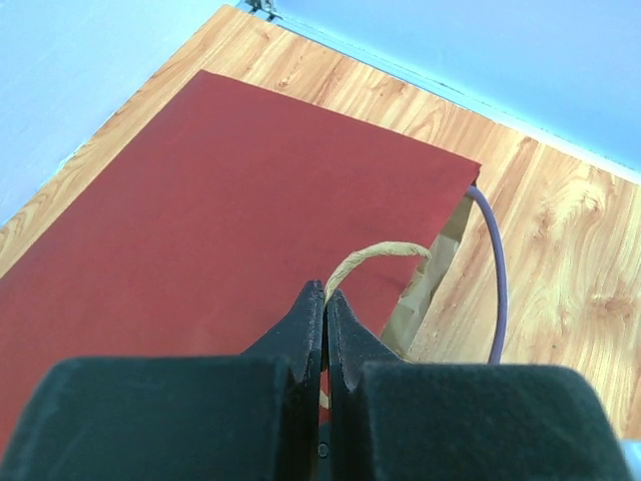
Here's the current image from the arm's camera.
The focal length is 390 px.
Operator: Estimate, in the real 3D scene, the distance from the spot at (166, 335) to the spot at (22, 381).
Robot: 3.5 inches
Operator: Compute the depth of the spot at (450, 100) in camera coordinates.
Robot: 20.5 inches
Operator: What distance separates the spot at (450, 100) from the spot at (465, 237)?
Robot: 8.4 inches
Operator: Camera-wise, the spot at (232, 270) or the spot at (465, 237), which is closer?
Robot: The spot at (232, 270)
Operator: Check: the spot at (233, 138) nearer than 6.5 inches to camera?
Robot: No
Operator: If I'm looking through this camera, how far away is the spot at (22, 381)?
Robot: 9.3 inches
Operator: Length of the straight line joining the spot at (197, 235) and the spot at (233, 138)?
Robot: 3.3 inches
Operator: Can you tell how far the spot at (166, 335) is from the camera?
Robot: 9.7 inches
